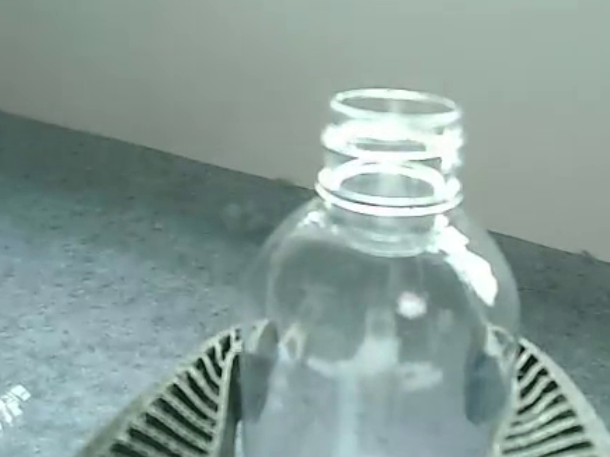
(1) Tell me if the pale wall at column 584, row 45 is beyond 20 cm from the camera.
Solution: yes
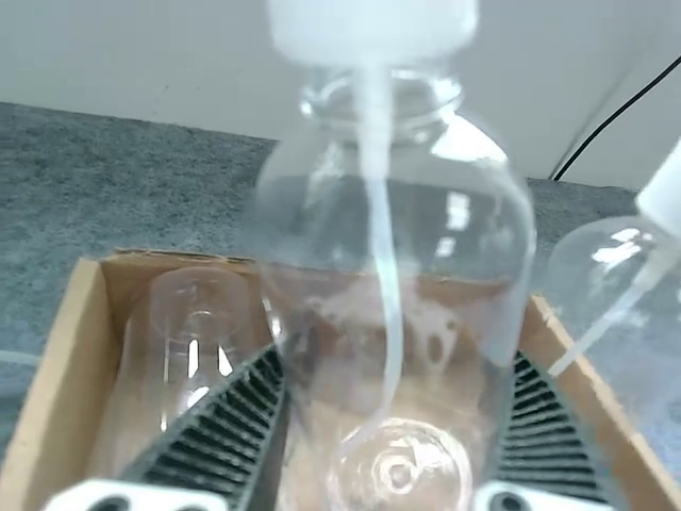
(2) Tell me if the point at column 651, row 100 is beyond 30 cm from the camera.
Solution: yes
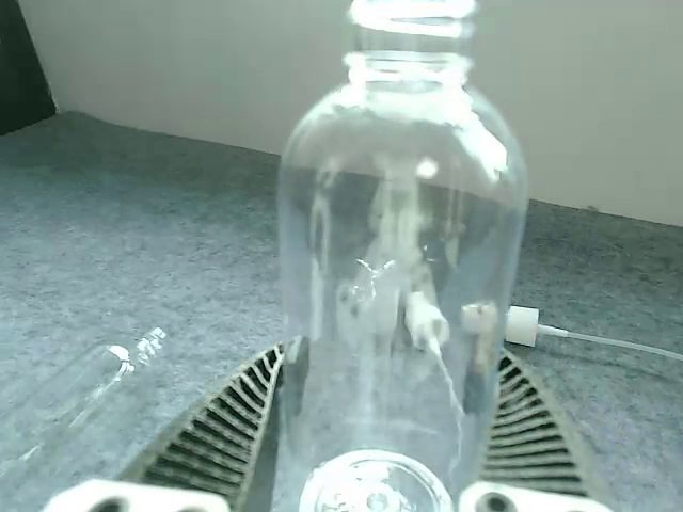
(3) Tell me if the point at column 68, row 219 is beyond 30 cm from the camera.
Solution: yes
